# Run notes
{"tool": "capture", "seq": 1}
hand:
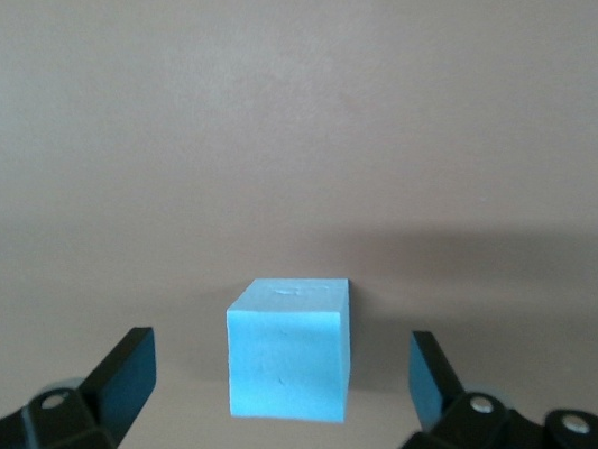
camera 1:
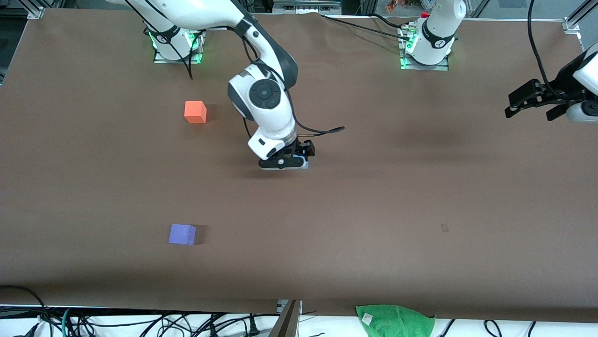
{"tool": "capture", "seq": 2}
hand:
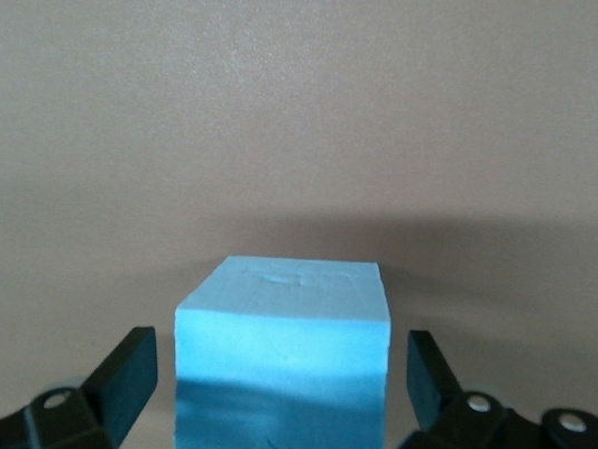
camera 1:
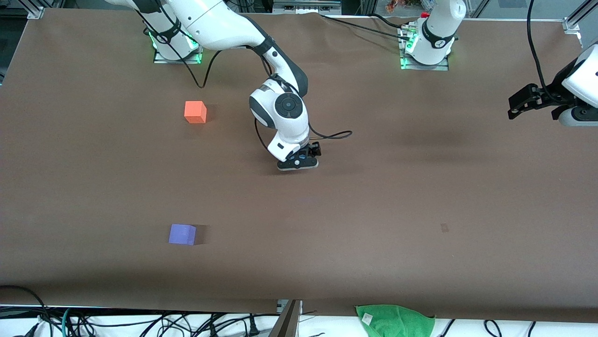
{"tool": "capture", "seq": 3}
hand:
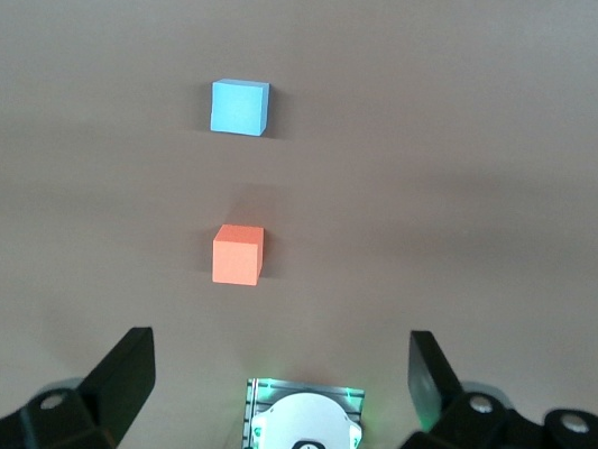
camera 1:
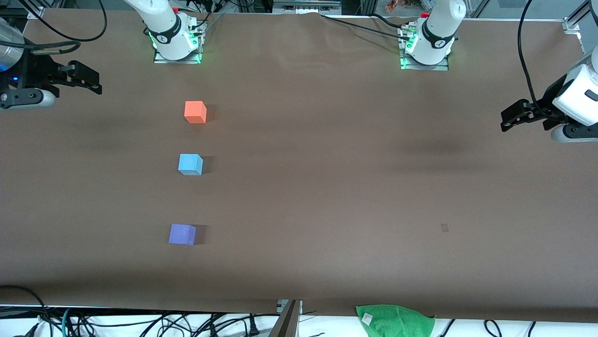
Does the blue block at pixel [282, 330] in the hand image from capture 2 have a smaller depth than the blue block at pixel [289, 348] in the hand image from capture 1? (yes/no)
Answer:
Yes.
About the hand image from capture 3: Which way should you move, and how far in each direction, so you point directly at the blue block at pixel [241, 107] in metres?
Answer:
0.074m to the left, 0.106m up.
